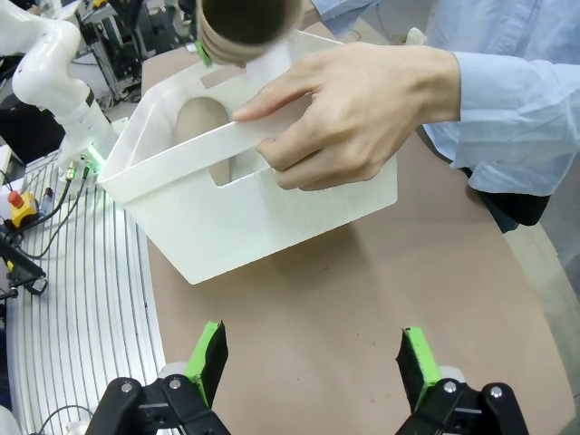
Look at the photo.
viewer distance to the surface at 148,331 = 586 mm.
distance the surface at 148,331 to the surface at 118,362 = 97 mm.
depth of the surface at 62,375 = 539 mm.
front-most of the surface at 118,362, the surface at 469,305 = The surface at 469,305.
farther from lens, the surface at 350,171 or the surface at 92,352 = The surface at 92,352.
the surface at 59,93 depth (from camera) = 555 mm.
